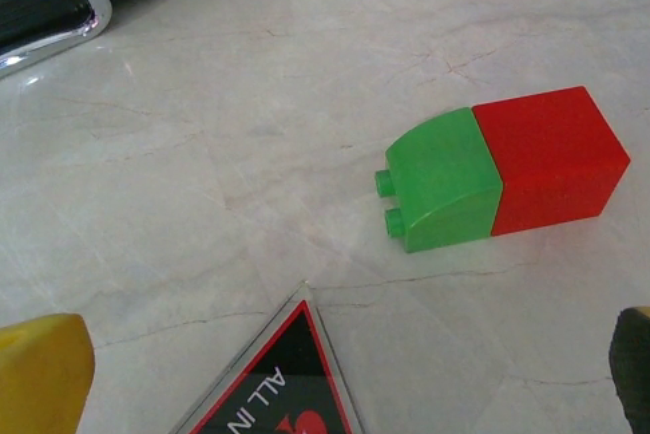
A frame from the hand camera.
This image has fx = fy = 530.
1. what depth is the green-and-red plastic block at (504, 168) at
Answer in a sentence.
The camera is 15.5 cm from the green-and-red plastic block at (504, 168).
2. In which lateral direction, left or right, does the green-and-red plastic block at (504, 168) sit relative to the gripper? Tell me briefly.
Right, as far as I can tell.
